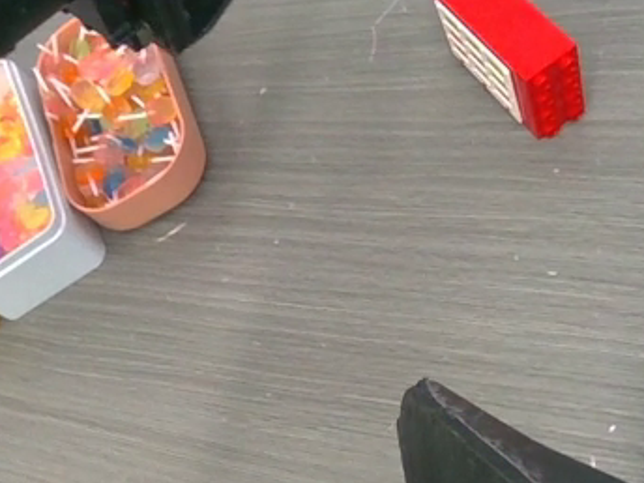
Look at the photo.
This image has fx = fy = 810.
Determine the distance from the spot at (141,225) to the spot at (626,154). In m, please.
0.316 metres
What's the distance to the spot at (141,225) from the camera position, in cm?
57.8 centimetres
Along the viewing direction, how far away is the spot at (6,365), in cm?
57.4 centimetres
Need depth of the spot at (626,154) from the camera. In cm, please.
48.9 centimetres
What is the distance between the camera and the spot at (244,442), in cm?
49.0 centimetres
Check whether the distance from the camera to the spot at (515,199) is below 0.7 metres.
yes
